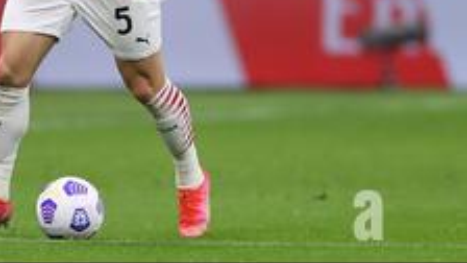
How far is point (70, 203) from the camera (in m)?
10.852
